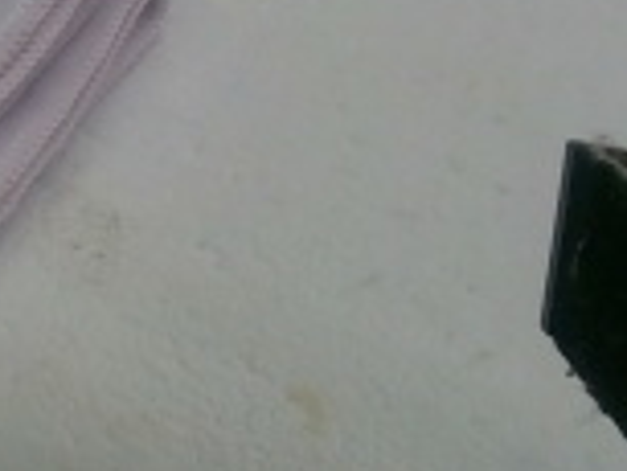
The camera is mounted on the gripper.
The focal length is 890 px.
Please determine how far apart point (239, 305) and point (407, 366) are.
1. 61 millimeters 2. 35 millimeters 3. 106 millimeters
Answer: 2
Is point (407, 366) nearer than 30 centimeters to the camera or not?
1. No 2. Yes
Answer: 2
